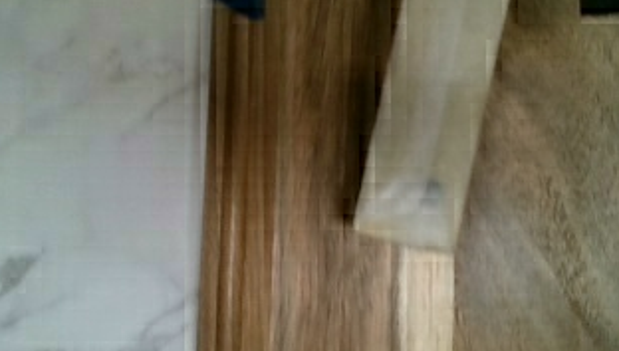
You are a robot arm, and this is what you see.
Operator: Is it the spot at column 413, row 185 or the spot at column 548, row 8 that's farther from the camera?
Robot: spot at column 548, row 8
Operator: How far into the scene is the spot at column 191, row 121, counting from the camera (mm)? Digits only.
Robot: 239
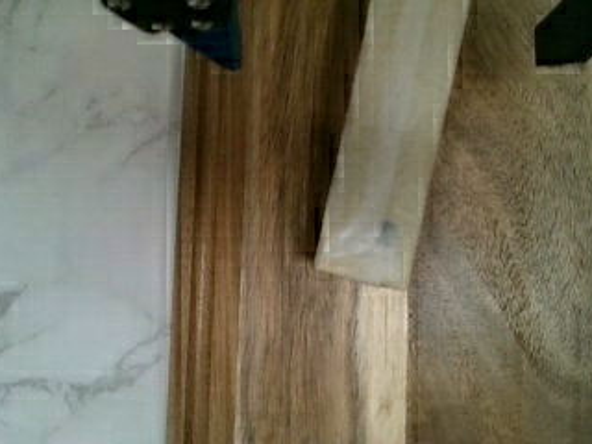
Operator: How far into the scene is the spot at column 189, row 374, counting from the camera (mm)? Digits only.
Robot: 222
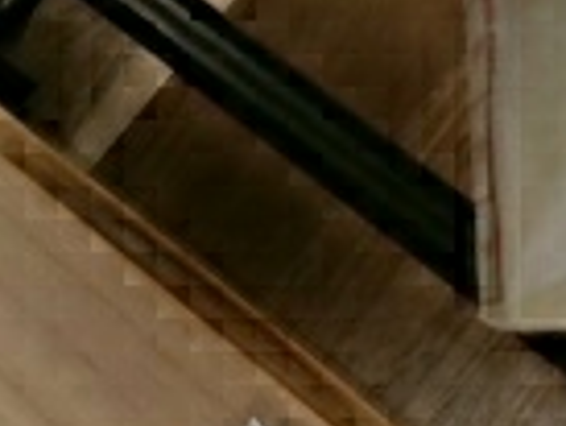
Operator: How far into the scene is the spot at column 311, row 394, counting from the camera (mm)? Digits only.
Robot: 313
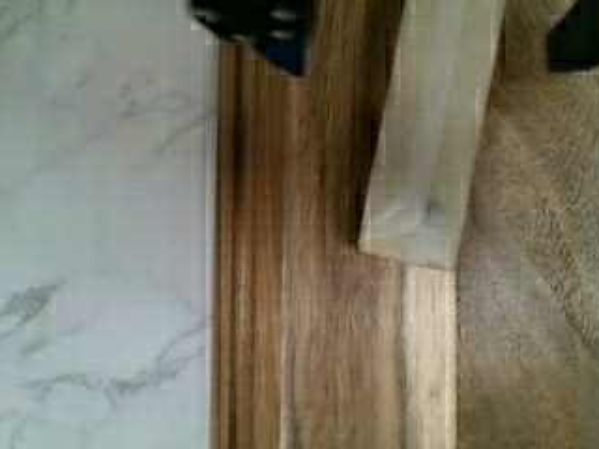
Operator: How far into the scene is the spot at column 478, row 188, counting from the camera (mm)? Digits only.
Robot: 207
